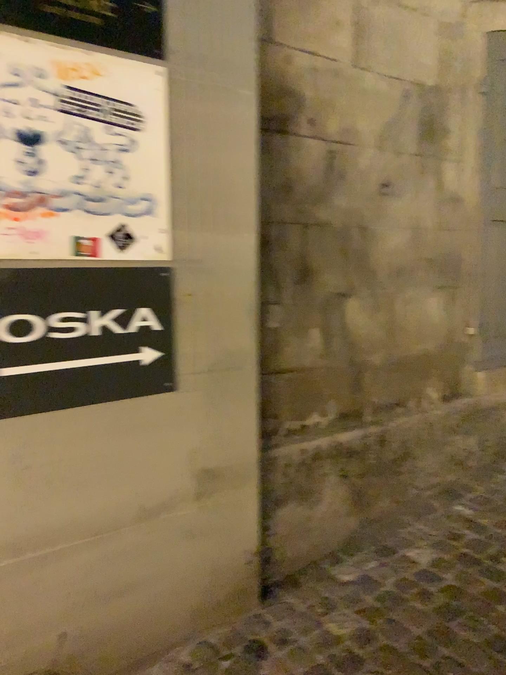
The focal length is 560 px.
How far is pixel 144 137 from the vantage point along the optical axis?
166cm

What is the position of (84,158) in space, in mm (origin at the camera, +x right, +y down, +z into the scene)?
(-468, -480, 1558)

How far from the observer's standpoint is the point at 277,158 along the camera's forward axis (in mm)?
2094

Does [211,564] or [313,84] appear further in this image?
[313,84]

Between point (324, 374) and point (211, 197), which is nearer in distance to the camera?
point (211, 197)

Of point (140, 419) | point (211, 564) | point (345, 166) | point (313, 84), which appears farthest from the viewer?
point (345, 166)

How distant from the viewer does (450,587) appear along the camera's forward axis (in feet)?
6.93

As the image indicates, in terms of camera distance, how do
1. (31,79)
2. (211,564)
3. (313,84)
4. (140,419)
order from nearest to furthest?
1. (31,79)
2. (140,419)
3. (211,564)
4. (313,84)

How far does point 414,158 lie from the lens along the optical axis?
253 cm

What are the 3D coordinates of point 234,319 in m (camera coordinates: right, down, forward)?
(-0.06, -0.04, 1.94)

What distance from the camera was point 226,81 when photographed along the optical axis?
71.9 inches

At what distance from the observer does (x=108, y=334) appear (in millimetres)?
1651

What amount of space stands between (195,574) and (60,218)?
1264 mm

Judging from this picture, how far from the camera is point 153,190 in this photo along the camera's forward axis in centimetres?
169

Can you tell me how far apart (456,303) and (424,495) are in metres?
0.97

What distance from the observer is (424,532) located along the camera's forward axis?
8.08 ft

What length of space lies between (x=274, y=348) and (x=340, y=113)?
98cm

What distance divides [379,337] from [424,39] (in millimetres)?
1342

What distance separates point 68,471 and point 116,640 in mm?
603

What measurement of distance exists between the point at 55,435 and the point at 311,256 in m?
1.19

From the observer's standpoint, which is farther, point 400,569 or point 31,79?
point 400,569

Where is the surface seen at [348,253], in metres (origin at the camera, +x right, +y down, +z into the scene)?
(0.40, -0.32, 2.35)

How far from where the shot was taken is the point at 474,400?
2.98 m
